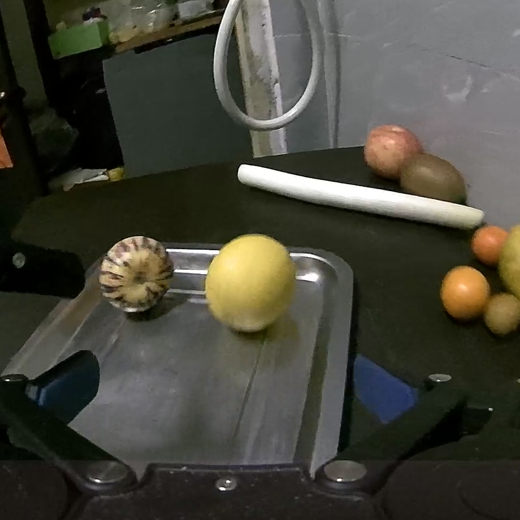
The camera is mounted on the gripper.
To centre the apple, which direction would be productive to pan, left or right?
Right

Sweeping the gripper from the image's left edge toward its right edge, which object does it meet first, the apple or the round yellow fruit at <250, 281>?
The round yellow fruit

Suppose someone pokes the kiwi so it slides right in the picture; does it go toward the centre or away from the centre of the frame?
Away from the centre

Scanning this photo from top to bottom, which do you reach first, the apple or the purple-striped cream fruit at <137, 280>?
The apple

